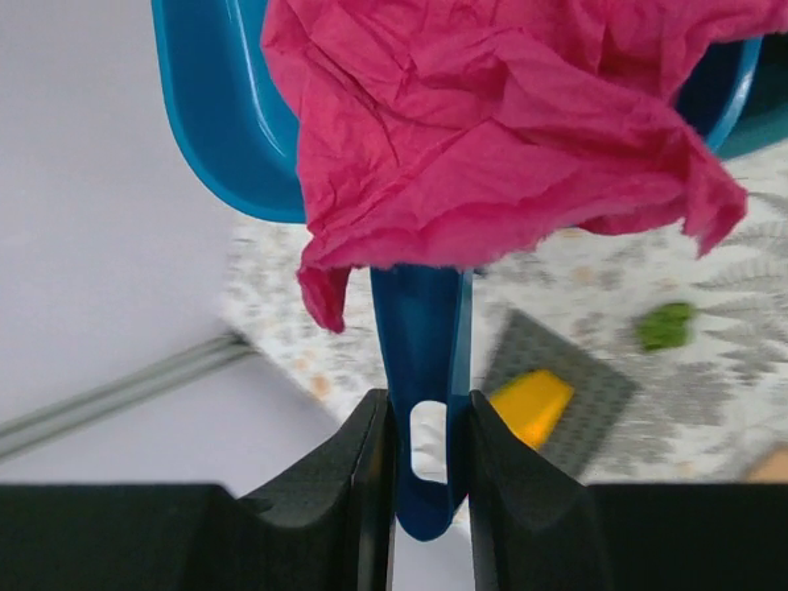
- I'm curious how wide the green scrap at (667, 325) is. Roughly is fine. Answer in a sentence.
- The breadth of the green scrap at (667, 325) is about 44 mm.
- Measure how far the blue dustpan at (420, 337) and the green scrap at (667, 325) are from each other. Roughly is fine. Answer in a sentence.
- The direct distance between the blue dustpan at (420, 337) and the green scrap at (667, 325) works out to 353 mm.
- Range to the blue dustpan at (420, 337)? Roughly is fine. Answer in a sentence.
- The range from the camera to the blue dustpan at (420, 337) is 125 mm.
